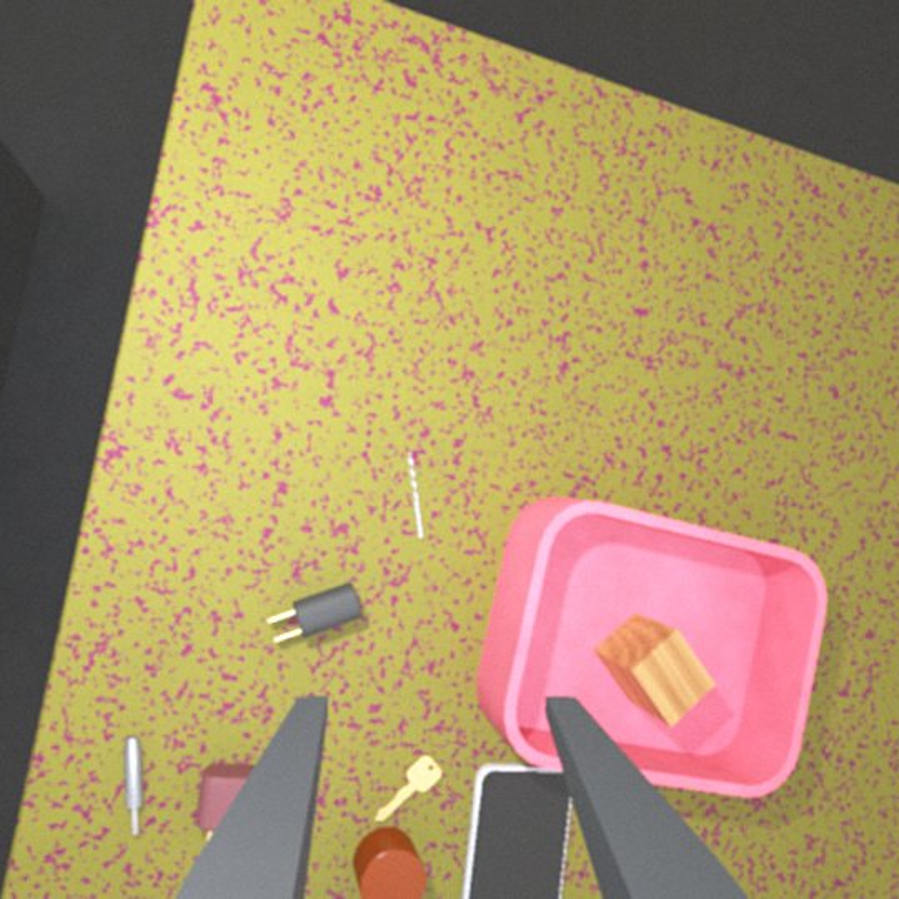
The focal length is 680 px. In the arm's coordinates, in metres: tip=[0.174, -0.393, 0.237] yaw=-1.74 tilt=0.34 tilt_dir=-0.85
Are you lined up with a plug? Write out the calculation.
Plug: at (134, 778)
Going straight down, the gripper lands at: (303, 537)
Offset right in the picture: about -0.102 m
Offset up in the picture: about -0.141 m
Picture right, in the arm's axes = (cos(yaw), sin(yaw)) = (cos(-1.74), sin(-1.74)) = (-0.168, -0.986)
Picture up, in the arm's axes = (-sin(yaw), cos(yaw)) = (0.986, -0.168)
Move = offset right * picture right + offset up * picture up = -0.102 * (-0.168, -0.986) + (-0.141) * (0.986, -0.168) = (-0.122, 0.124) m
New position = tip + move = (0.174, -0.393) + (-0.122, 0.124) = (0.052, -0.269) m
Distance to move = sqrt((-0.122)^2 + 0.124^2) = 0.174 m
Lined up (within 0.02 m)? 0.174 >= 0.02, so no
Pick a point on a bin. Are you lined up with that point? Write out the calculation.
Bin: at (673, 585)
Going straight down, the gripper lands at: (303, 537)
Offset right in the picture: about 0.273 m
Offset up in the picture: about -0.042 m
Picture right, in the arm's axes = (cos(yaw), sin(yaw)) = (cos(-1.74), sin(-1.74)) = (-0.168, -0.986)
Picture up, in the arm's axes = (-sin(yaw), cos(yaw)) = (0.986, -0.168)
Move = offset right * picture right + offset up * picture up = 0.273 * (-0.168, -0.986) + (-0.042) * (0.986, -0.168) = (-0.087, -0.262) m
New position = tip + move = (0.174, -0.393) + (-0.087, -0.262) = (0.087, -0.655) m
Distance to move = sqrt((-0.087)^2 + (-0.262)^2) = 0.276 m
Lined up (within 0.02 m)? 0.276 >= 0.02, so no
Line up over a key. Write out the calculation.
Key: at (417, 781)
Going straight down, the gripper lands at: (303, 537)
Offset right in the picture: about 0.076 m
Offset up in the picture: about -0.165 m
Picture right, in the arm's axes = (cos(yaw), sin(yaw)) = (cos(-1.74), sin(-1.74)) = (-0.168, -0.986)
Picture up, in the arm's axes = (-sin(yaw), cos(yaw)) = (0.986, -0.168)
Move = offset right * picture right + offset up * picture up = 0.076 * (-0.168, -0.986) + (-0.165) * (0.986, -0.168) = (-0.175, -0.047) m
New position = tip + move = (0.174, -0.393) + (-0.175, -0.047) = (-0.001, -0.440) m
Distance to move = sqrt((-0.175)^2 + (-0.047)^2) = 0.181 m
Already lined up (within 0.02 m)? 0.181 >= 0.02, so no
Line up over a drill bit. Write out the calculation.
Drill bit: at (415, 496)
Going straight down, the gripper lands at: (303, 537)
Offset right in the picture: about 0.075 m
Offset up in the picture: about 0.026 m
Picture right, in the arm's axes = (cos(yaw), sin(yaw)) = (cos(-1.74), sin(-1.74)) = (-0.168, -0.986)
Picture up, in the arm's axes = (-sin(yaw), cos(yaw)) = (0.986, -0.168)
Move = offset right * picture right + offset up * picture up = 0.075 * (-0.168, -0.986) + 0.026 * (0.986, -0.168) = (0.013, -0.078) m
New position = tip + move = (0.174, -0.393) + (0.013, -0.078) = (0.187, -0.471) m
Distance to move = sqrt(0.013^2 + (-0.078)^2) = 0.079 m
Already lined up (within 0.02 m)? 0.079 >= 0.02, so no
